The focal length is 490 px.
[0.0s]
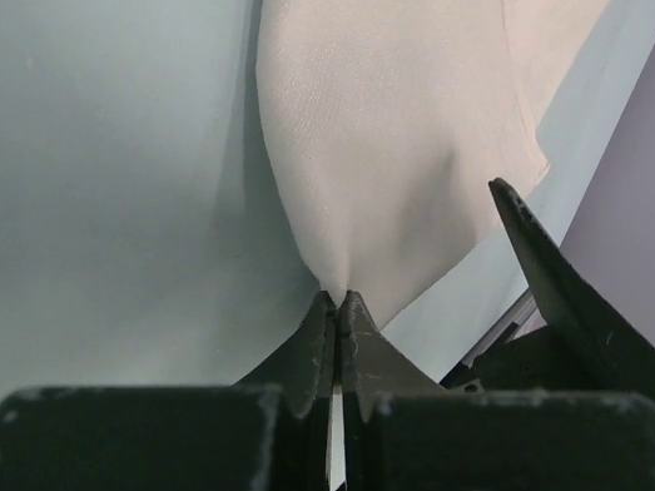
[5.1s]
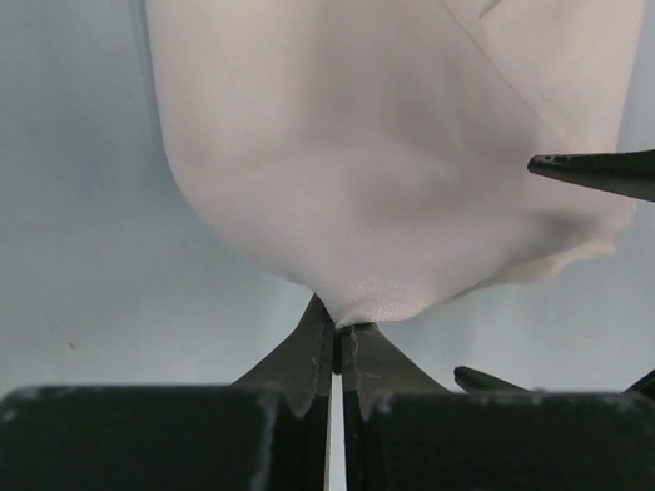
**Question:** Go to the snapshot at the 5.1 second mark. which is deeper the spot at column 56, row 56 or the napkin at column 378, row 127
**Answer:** the napkin at column 378, row 127

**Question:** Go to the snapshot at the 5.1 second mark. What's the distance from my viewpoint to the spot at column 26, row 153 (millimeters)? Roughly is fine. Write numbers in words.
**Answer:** one hundred thirty millimetres

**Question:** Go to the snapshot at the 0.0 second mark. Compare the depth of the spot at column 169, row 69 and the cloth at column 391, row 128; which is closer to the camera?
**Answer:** the spot at column 169, row 69

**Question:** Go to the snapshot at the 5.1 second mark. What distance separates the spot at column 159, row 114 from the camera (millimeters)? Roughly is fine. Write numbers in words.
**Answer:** one hundred forty-five millimetres

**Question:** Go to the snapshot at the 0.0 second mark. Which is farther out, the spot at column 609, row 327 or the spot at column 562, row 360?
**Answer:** the spot at column 562, row 360

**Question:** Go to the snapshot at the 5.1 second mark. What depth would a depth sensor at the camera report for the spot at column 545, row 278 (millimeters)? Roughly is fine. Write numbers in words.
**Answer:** two hundred sixty-four millimetres

